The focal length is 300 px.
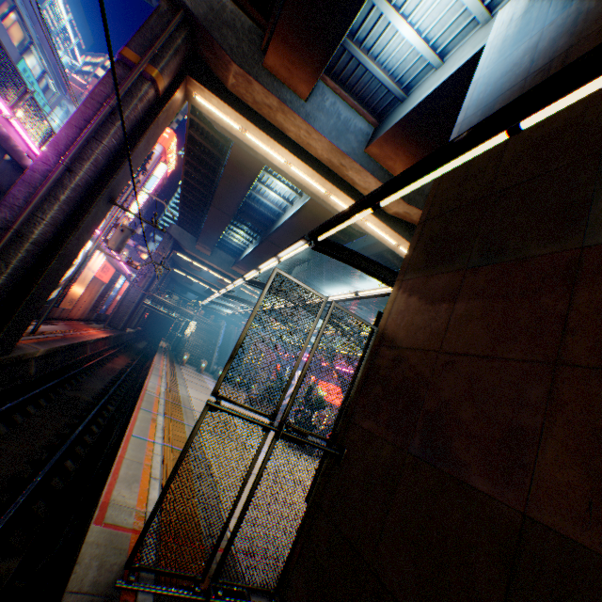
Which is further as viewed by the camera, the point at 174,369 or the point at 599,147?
the point at 174,369

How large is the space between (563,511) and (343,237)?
23.6 meters

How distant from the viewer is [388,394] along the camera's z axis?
5.05 m

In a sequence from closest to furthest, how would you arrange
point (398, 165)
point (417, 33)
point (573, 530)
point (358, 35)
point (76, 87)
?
1. point (573, 530)
2. point (417, 33)
3. point (358, 35)
4. point (398, 165)
5. point (76, 87)

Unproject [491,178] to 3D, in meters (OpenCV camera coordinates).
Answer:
(3.48, -2.24, 5.50)

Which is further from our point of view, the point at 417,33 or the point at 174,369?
the point at 174,369

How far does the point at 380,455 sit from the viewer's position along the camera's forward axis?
4.59 metres

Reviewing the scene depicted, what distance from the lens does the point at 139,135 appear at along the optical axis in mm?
11375

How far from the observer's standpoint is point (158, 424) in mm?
10461

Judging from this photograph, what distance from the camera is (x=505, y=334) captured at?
151 inches

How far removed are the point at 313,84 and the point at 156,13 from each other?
6.19 metres

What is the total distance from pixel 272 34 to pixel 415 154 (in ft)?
24.4

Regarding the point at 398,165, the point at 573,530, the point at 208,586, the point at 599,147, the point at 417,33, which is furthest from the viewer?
the point at 398,165

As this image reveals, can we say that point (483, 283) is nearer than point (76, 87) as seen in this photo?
Yes

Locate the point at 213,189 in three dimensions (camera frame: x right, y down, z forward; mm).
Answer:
(-7109, -9107, 24594)

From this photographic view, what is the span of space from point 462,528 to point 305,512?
2831 mm

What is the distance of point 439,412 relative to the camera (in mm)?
4094

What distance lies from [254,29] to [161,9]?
342cm

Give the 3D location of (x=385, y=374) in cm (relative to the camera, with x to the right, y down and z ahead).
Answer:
(150, 132, 536)

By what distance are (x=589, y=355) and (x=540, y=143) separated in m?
3.79

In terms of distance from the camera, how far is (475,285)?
15.2ft

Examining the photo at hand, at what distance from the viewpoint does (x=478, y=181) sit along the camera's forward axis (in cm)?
579

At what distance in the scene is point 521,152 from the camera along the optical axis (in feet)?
17.0
